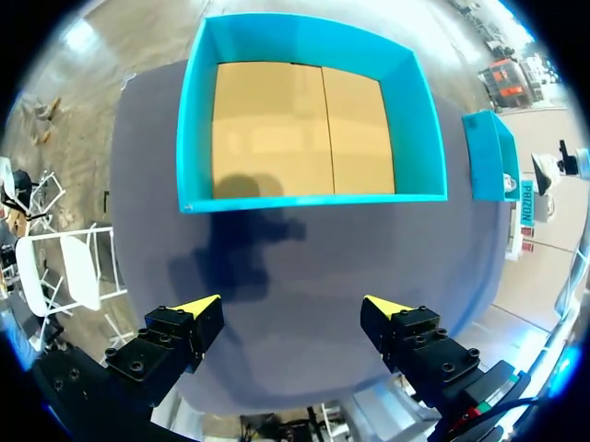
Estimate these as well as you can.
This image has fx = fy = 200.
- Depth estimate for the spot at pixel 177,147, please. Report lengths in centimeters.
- 16.2 cm.
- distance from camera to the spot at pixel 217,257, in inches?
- Estimated at 12.7 in.
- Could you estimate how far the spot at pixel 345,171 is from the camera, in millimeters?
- Roughly 342 mm from the viewpoint.
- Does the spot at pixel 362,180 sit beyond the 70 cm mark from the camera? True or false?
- false
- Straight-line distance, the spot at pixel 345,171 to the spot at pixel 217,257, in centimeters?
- It's about 27.9 cm.
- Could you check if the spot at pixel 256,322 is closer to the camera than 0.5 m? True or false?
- true
